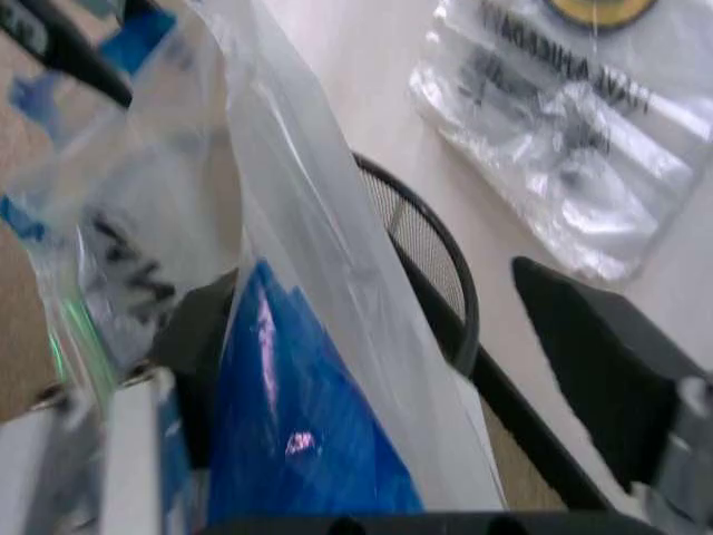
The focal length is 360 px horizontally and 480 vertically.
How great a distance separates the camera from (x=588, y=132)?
359 mm

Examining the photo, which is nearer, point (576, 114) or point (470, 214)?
point (576, 114)

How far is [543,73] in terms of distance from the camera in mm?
392

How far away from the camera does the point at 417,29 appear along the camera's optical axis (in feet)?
1.827

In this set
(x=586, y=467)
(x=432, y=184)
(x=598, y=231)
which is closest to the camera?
(x=598, y=231)

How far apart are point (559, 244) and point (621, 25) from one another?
16.2cm

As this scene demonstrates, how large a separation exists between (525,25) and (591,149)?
0.129 meters

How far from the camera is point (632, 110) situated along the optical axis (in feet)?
1.084

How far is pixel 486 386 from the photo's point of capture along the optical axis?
527 mm

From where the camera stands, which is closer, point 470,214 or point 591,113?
point 591,113

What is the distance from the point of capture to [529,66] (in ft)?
1.317

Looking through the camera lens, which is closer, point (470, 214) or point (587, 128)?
point (587, 128)

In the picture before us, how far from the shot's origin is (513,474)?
47.2 centimetres

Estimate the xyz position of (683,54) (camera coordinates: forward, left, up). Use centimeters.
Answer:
(30.1, -27.6, 13.6)

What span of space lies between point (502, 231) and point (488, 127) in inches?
4.25

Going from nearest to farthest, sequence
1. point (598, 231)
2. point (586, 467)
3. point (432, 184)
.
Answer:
point (598, 231)
point (586, 467)
point (432, 184)

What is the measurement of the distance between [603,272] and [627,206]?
0.162ft

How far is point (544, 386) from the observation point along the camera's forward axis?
1.533 ft

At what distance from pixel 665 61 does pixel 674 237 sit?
0.406 feet

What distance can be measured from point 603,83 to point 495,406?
0.333 m

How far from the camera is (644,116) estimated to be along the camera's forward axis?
1.058 feet

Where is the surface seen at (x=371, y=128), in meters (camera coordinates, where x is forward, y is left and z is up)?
(0.669, -0.033, 0.196)

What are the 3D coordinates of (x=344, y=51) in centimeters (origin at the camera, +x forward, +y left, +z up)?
(70.1, 1.7, 31.7)
